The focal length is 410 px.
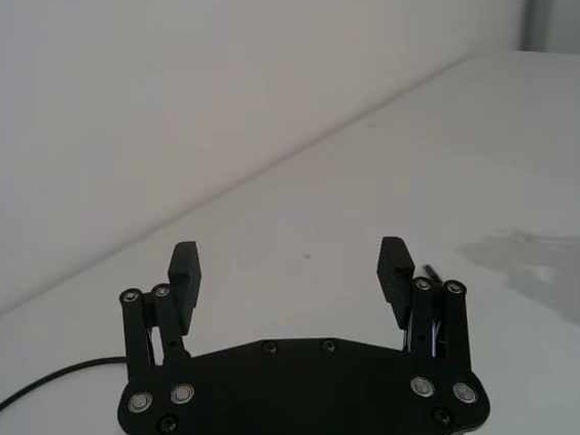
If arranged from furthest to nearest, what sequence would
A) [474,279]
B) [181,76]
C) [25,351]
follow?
[181,76], [25,351], [474,279]

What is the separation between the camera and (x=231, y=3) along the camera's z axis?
44.3 centimetres

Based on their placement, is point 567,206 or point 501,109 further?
point 501,109

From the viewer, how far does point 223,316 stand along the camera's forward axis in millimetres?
344

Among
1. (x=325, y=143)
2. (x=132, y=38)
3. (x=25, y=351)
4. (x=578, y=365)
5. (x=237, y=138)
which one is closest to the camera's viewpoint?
(x=578, y=365)

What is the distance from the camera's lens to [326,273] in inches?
14.27

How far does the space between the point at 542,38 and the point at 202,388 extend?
3.163 feet

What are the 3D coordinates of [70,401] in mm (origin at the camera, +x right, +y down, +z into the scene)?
(-170, 142, 302)

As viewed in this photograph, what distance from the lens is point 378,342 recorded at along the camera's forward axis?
292 mm

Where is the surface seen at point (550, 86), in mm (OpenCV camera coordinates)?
(366, -183, 581)

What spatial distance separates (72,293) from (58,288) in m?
0.028

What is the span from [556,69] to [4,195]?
749 millimetres

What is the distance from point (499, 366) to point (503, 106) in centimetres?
41.9

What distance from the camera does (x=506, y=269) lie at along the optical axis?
0.324m

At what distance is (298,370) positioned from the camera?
4.07 inches

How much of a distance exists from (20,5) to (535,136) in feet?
1.765

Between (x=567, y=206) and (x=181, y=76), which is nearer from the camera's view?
(x=567, y=206)

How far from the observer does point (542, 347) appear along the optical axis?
0.869 feet

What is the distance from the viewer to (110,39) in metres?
0.384

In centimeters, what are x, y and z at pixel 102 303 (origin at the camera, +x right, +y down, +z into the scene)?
(-18.5, 8.5, 39.1)

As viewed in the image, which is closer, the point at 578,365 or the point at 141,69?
the point at 578,365

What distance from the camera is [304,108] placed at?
561 millimetres

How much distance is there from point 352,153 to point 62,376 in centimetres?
40.5
